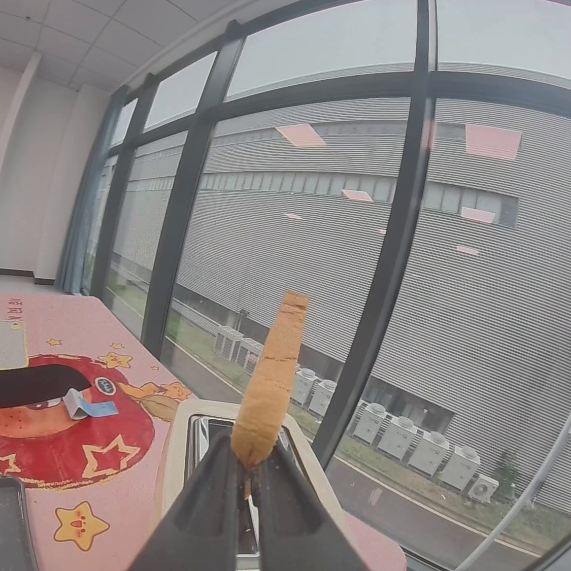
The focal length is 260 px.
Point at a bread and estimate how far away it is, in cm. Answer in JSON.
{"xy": [271, 380], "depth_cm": 8.0}
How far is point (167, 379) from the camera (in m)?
0.579
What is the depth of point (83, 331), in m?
0.677
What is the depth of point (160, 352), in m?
1.984
